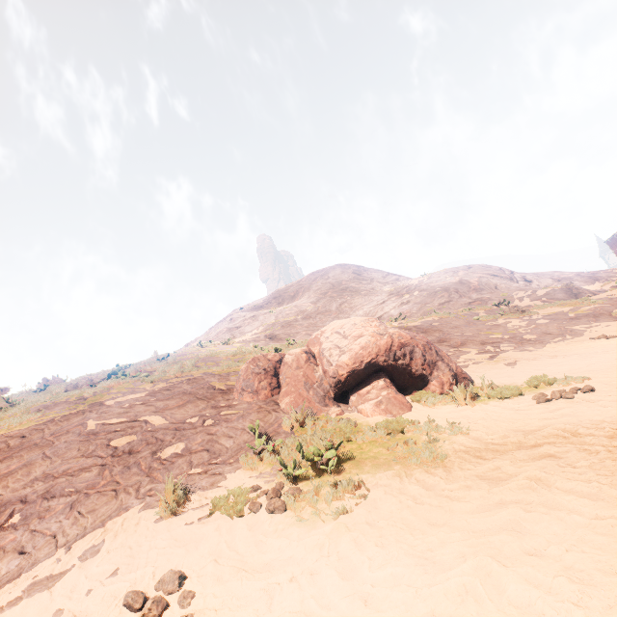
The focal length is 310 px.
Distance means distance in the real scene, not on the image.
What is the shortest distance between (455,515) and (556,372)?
18.4ft

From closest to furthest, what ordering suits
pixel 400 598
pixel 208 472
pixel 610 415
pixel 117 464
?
pixel 400 598
pixel 610 415
pixel 208 472
pixel 117 464

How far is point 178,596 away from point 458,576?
2.33m

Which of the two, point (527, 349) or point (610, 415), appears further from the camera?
point (527, 349)

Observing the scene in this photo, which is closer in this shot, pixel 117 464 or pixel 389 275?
pixel 117 464

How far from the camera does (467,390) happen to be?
6172mm

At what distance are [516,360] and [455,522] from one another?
25.1 ft

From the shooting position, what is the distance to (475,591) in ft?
6.16

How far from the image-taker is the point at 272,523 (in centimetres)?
344

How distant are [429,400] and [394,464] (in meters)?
2.59

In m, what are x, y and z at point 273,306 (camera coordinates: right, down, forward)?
(-4.78, -0.33, 41.94)

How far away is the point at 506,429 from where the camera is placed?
4375 mm

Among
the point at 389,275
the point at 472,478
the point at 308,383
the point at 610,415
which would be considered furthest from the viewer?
the point at 389,275

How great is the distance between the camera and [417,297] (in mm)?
26219

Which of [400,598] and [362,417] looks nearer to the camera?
[400,598]

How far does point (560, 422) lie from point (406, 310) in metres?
21.0

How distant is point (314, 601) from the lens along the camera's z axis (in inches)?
87.6

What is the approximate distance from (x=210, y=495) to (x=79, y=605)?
1.66 metres

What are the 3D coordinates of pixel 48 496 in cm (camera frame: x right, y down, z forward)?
(-400, 289, 475)

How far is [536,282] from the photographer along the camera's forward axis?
103 ft

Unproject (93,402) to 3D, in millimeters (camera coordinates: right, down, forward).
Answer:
(-5693, 2495, 8188)

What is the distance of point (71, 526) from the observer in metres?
4.23

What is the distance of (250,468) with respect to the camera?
4871 mm
